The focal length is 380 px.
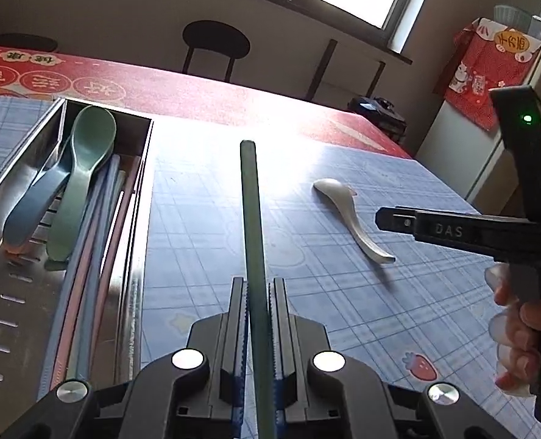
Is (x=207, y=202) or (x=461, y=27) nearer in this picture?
(x=207, y=202)

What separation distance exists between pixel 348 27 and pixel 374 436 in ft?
5.725

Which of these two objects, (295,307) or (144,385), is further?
(295,307)

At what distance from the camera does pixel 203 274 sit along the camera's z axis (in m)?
0.240

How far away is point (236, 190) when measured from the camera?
0.346 metres

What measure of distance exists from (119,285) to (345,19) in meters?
1.723

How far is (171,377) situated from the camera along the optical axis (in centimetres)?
7.3

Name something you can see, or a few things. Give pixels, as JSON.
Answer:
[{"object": "green chopstick", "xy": [250, 206]}]

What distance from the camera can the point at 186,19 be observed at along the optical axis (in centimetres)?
117.6

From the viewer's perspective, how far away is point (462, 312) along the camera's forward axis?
318 millimetres

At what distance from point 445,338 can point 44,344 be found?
0.285m

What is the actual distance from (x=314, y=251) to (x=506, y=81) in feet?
5.902

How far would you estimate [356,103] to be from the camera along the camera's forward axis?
1477 millimetres

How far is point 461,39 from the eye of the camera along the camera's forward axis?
168.0cm

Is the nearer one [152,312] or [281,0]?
[152,312]

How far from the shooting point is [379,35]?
5.667 feet

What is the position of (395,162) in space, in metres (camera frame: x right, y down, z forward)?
(0.225, -0.100, 0.646)

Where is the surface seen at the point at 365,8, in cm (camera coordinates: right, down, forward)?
(49.5, -105.4, 164.2)
